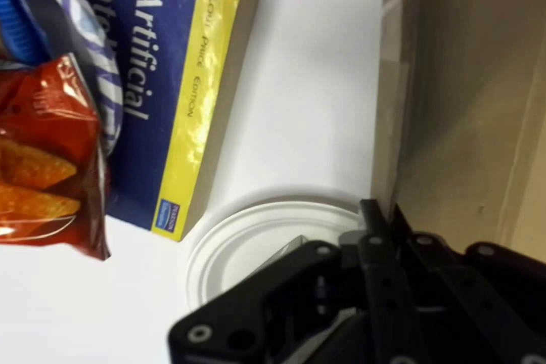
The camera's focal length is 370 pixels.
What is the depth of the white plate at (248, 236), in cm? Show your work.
Physical size ≈ 14.7 cm
Opposite edges: (187, 274), (334, 206)
Size in pixels = √((334 - 187)² + (274 - 206)²) = 162 px
Depth = focal length × physical size / size in pixels = 370 × 14.7 / 162 = 33.6 cm
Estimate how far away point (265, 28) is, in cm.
25.8
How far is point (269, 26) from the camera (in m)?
0.257
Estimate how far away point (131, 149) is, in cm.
26.1
